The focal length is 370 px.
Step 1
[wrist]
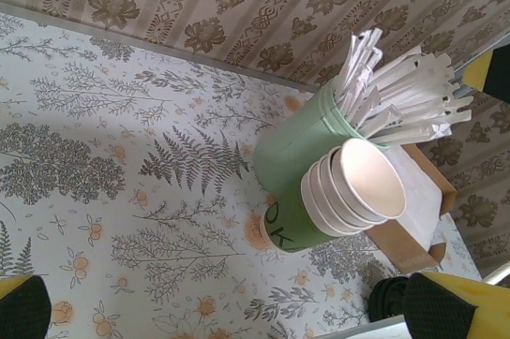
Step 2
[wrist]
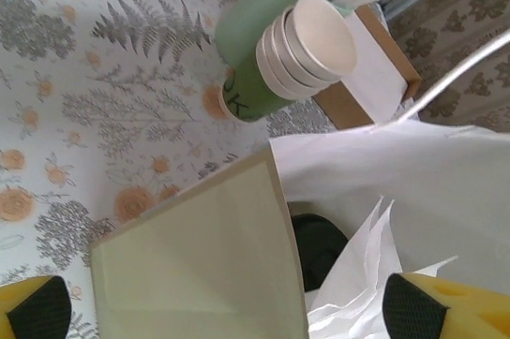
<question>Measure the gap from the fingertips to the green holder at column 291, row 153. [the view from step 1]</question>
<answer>369 mm</answer>
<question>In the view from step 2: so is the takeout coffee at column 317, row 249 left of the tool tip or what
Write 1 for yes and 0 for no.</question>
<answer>0</answer>
